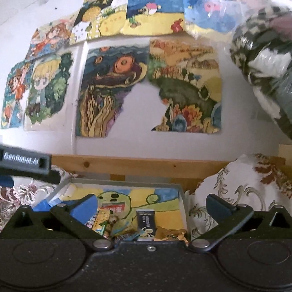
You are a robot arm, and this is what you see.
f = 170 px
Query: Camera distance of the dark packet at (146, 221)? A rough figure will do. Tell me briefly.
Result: It's roughly 333 mm from the lens.
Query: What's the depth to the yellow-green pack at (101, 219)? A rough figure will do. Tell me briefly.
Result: About 306 mm.
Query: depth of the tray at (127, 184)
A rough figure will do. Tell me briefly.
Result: It's 496 mm away.
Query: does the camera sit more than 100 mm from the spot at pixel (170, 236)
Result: yes
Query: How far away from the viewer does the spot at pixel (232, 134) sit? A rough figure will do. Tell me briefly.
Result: Around 536 mm.
